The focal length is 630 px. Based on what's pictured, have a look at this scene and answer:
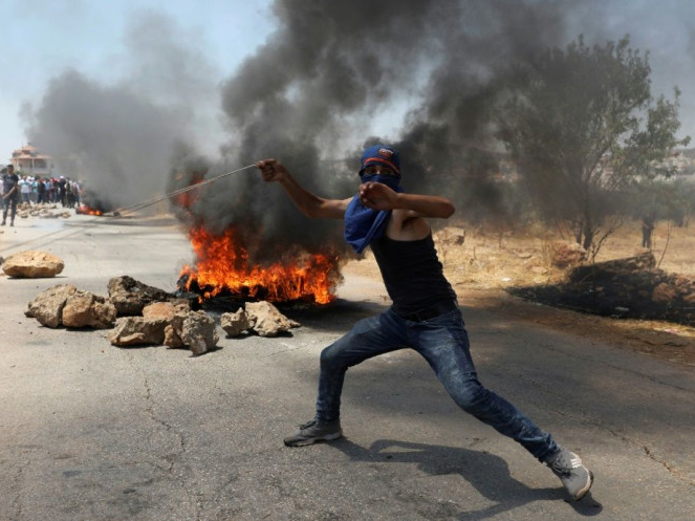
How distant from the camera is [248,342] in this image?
6.05m

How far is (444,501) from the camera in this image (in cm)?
289

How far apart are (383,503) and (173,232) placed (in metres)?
17.4

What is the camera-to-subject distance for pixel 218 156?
9424 mm

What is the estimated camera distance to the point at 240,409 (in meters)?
4.14

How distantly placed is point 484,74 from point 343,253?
14.9ft

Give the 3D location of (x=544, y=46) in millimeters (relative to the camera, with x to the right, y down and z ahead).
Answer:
(3391, -3679, 10747)

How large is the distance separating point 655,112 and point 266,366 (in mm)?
9902

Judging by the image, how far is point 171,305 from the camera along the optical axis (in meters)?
6.19

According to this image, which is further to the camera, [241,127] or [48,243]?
[48,243]

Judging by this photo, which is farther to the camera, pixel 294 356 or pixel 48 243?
pixel 48 243

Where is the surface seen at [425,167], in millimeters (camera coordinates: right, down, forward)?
(1191, -1432, 9611)

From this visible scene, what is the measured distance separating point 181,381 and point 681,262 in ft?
36.1

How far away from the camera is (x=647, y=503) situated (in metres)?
2.90

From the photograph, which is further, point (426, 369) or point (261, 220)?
point (261, 220)

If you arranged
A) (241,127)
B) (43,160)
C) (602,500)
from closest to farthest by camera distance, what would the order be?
(602,500) → (241,127) → (43,160)

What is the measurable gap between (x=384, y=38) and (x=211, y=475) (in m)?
8.74

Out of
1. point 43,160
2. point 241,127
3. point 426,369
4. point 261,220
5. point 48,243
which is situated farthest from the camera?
point 43,160

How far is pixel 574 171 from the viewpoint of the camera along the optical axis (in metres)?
11.8

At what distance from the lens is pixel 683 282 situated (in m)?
9.11

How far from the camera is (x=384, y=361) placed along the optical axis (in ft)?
17.8

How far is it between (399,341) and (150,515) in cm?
142

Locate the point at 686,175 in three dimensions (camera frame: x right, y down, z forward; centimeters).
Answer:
(824, -207, 1516)
